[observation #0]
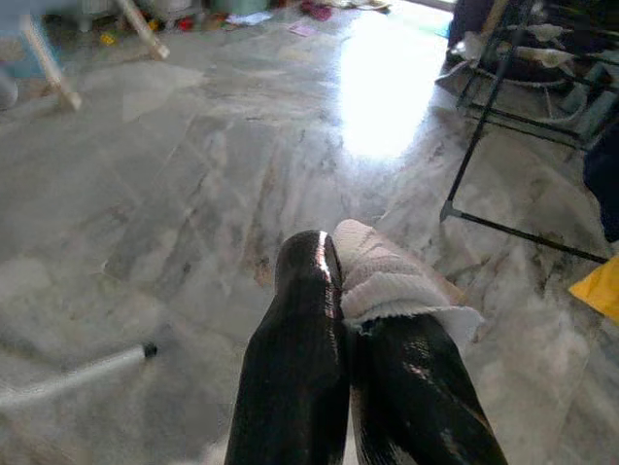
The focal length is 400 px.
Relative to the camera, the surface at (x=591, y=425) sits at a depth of 83.0 cm.
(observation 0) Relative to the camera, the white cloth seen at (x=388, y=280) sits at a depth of 6.7 cm.
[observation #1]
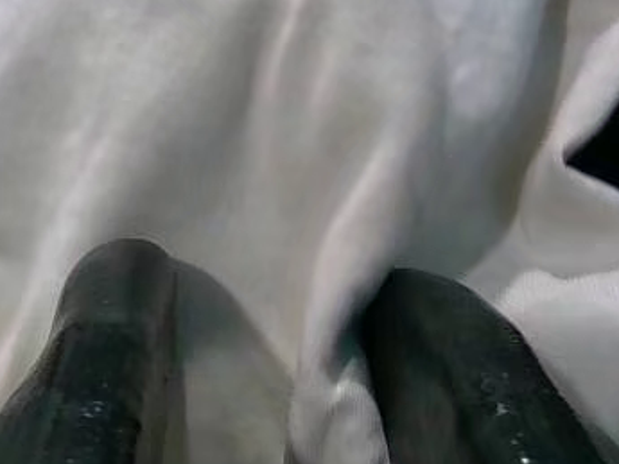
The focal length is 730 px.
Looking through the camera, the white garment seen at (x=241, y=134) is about 10.4 cm away.
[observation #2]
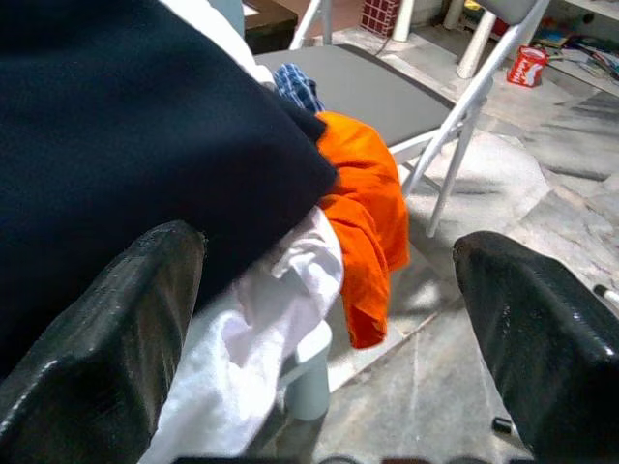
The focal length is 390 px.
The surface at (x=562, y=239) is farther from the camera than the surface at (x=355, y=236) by 82.5 cm.
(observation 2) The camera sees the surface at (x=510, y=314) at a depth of 7.7 cm.
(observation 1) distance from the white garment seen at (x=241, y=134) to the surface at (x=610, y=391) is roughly 5.9 cm
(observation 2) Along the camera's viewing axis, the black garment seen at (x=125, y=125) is 13.1 cm out.
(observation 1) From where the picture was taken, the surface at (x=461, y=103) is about 10.6 cm away.
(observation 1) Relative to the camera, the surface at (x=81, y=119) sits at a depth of 10.9 cm.
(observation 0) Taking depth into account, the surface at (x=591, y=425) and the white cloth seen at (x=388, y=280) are 104.3 cm apart.
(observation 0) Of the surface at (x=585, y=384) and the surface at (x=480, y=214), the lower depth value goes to the surface at (x=585, y=384).
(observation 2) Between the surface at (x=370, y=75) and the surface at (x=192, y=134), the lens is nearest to the surface at (x=192, y=134).
